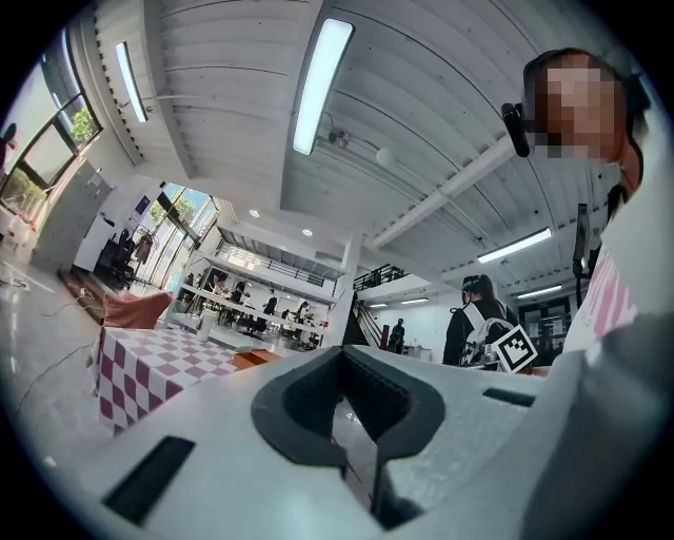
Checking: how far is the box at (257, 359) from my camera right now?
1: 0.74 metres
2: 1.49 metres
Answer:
1
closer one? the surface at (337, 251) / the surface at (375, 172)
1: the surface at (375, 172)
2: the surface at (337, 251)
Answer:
1
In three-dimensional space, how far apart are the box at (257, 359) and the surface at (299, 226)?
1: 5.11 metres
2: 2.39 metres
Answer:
2
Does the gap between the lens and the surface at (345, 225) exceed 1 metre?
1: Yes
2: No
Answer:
1
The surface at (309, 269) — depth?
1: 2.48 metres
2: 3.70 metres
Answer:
1
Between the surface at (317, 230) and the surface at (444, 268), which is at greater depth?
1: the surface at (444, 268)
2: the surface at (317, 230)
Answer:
1
